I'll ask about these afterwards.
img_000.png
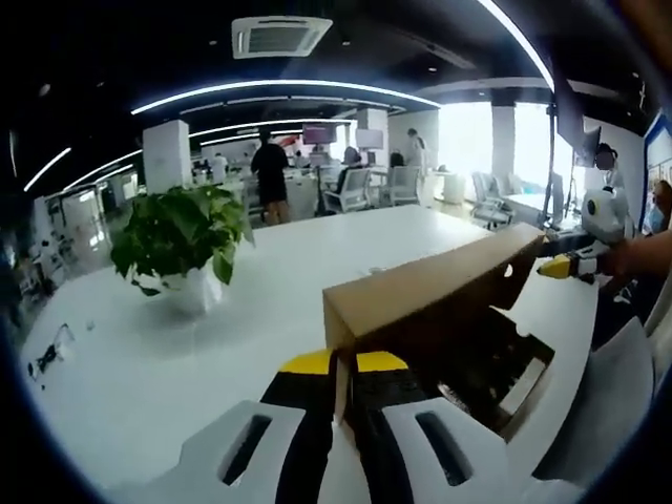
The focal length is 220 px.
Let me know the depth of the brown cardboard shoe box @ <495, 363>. 0.23 m
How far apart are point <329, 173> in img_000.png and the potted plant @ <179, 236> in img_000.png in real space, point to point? 3.40 m
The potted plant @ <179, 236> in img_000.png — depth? 0.32 m
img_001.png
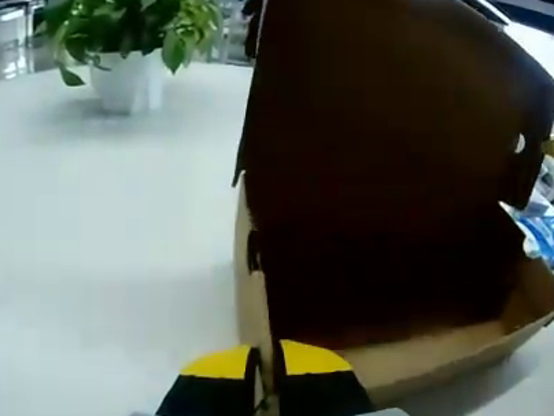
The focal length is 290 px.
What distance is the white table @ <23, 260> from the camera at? 0.20 m
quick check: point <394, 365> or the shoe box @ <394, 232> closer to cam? Point <394, 365>
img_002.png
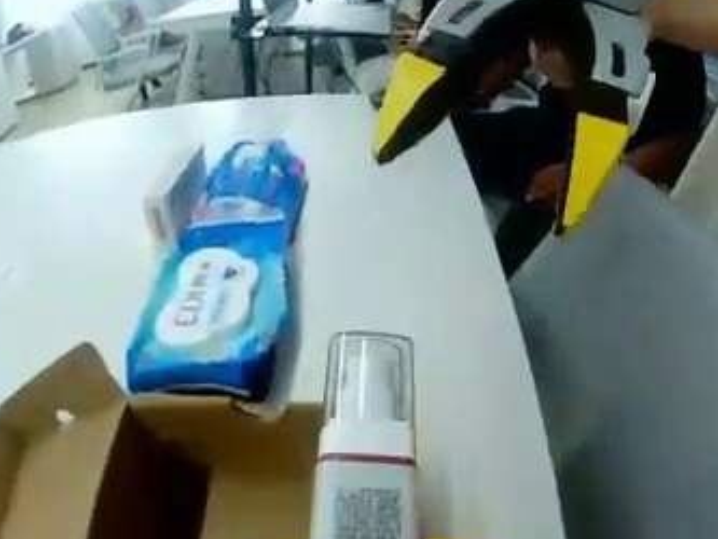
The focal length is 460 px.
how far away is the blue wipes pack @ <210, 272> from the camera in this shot 0.37 m
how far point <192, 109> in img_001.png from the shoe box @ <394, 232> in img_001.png 0.46 m
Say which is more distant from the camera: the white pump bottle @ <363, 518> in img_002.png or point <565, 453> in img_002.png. Point <565, 453> in img_002.png
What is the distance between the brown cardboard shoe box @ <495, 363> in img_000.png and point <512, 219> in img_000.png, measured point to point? 2.86 m
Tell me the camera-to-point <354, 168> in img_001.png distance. 0.21 m
